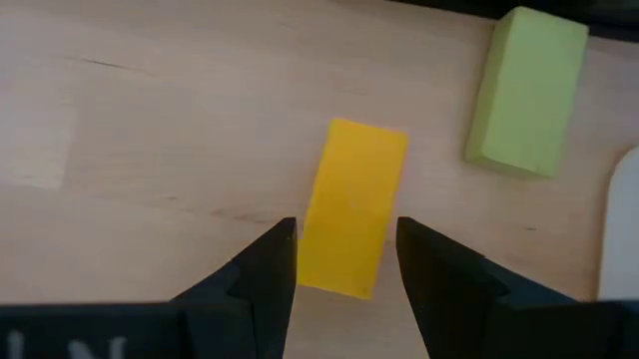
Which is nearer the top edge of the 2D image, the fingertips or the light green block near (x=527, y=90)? the light green block near (x=527, y=90)
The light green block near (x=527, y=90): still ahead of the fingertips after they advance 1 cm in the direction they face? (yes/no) yes
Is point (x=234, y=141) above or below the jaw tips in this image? above
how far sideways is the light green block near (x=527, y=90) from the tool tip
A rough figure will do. right 7 cm
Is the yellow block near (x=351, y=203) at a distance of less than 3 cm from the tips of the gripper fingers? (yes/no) yes
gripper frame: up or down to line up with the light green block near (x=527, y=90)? up
